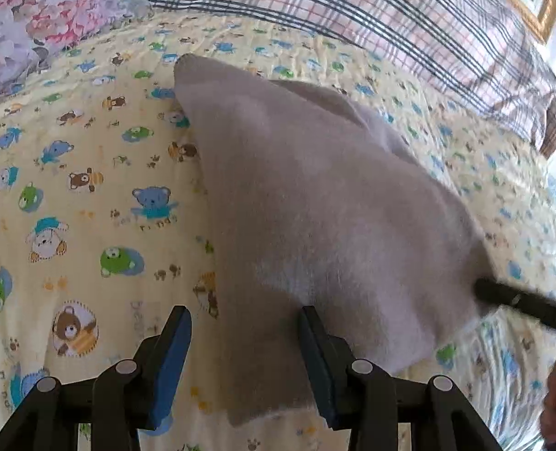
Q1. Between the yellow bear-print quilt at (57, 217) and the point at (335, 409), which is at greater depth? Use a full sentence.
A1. Checking the yellow bear-print quilt at (57, 217) against the point at (335, 409), the farther from the camera turns out to be the yellow bear-print quilt at (57, 217).

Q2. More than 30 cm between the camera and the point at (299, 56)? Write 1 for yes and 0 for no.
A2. 1

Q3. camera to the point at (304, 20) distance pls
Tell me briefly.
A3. The depth of the point at (304, 20) is 46.1 cm.

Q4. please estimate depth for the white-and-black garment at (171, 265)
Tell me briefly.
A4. I can't see the white-and-black garment here.

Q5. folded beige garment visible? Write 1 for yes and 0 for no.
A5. 1

